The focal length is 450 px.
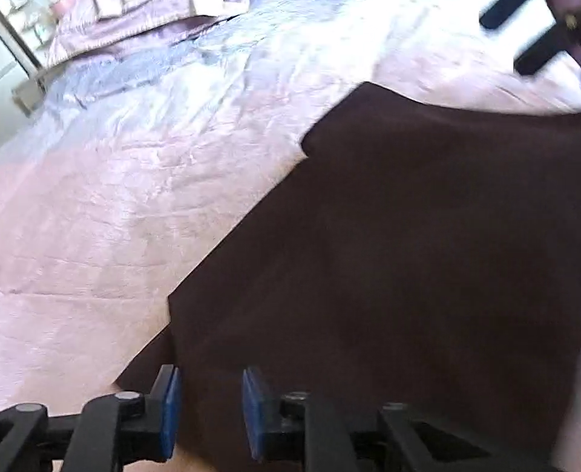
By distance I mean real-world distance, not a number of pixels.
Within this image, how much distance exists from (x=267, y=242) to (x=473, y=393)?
17.1cm

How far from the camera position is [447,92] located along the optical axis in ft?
1.249

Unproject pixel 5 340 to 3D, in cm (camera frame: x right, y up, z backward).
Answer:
(-32.3, -11.7, -43.7)

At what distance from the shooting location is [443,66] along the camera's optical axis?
1.373ft

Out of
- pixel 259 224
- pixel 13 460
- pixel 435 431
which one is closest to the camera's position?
pixel 13 460

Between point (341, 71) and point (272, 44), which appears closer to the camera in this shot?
point (341, 71)

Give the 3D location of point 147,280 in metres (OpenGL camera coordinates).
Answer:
(-0.125, -0.038, -0.383)

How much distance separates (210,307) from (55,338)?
204 mm

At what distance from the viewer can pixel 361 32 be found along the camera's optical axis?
56.3cm

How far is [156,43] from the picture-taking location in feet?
3.413

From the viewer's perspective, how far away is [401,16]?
0.556 meters

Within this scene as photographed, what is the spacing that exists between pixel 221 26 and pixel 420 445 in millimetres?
981

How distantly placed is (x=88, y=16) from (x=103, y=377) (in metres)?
1.186

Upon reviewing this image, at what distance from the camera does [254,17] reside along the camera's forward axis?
2.784 feet

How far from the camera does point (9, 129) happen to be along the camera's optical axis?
1886 mm

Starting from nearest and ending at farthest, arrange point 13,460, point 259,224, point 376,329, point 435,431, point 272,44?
1. point 13,460
2. point 435,431
3. point 376,329
4. point 259,224
5. point 272,44

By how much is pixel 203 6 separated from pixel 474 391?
0.983 meters

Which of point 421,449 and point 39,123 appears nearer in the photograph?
point 421,449

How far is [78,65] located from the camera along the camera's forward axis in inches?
47.80

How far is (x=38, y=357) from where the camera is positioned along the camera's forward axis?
380 millimetres

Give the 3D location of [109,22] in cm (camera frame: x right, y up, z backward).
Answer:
(-46.8, 59.6, -107.7)

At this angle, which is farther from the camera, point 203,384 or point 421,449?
point 203,384

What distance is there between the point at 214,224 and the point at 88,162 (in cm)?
41.8
